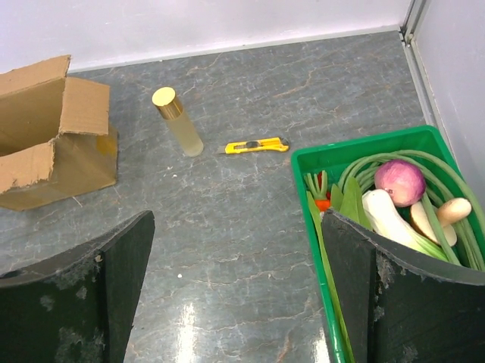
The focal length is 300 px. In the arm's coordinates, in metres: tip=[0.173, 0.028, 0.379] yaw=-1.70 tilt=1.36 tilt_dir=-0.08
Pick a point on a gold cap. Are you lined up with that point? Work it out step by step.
Gold cap: pixel (165, 100)
Where the gripper would land if lowered straight down: (284, 295)
Offset right in the picture ≈ -0.162 m
Offset up in the picture ≈ 0.291 m
Picture right, in the arm's axes = (cos(yaw), sin(yaw)) = (cos(-1.70), sin(-1.70)) = (-0.129, -0.992)
Picture up, in the arm's axes = (-sin(yaw), cos(yaw)) = (0.992, -0.129)
Move = offset right × picture right + offset up × picture up = -0.162 × (-0.129, -0.992) + 0.291 × (0.992, -0.129) = (0.310, 0.123) m
Goal = tip + move = (0.173, 0.028) + (0.310, 0.123) = (0.483, 0.151) m
Distance to move = √(0.310² + 0.123²) = 0.334 m
Lined up (within 0.02 m)? 0.334 ≥ 0.02, so no
